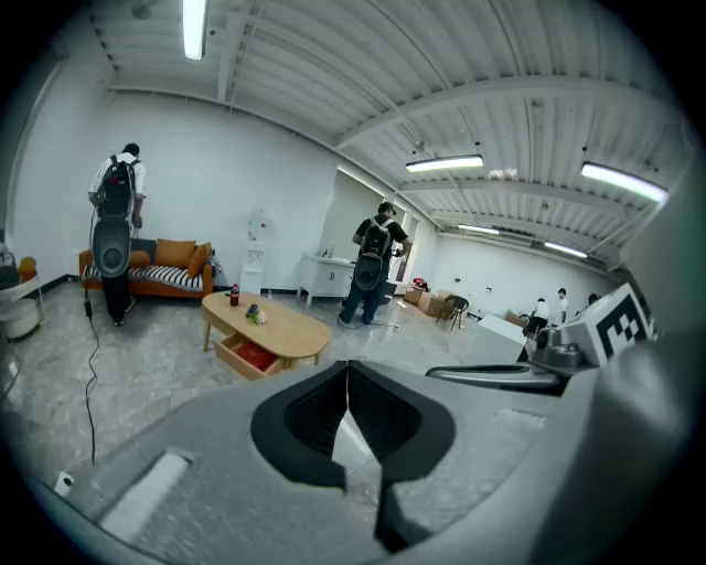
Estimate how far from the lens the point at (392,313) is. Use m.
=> 3.388 m
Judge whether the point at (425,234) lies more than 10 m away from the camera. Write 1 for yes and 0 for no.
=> 0
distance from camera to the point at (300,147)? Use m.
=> 2.271 m
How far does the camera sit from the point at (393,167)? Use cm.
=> 306.4 cm
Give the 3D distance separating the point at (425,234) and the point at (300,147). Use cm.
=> 468.0 cm
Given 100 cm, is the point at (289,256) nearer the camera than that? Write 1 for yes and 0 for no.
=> 0
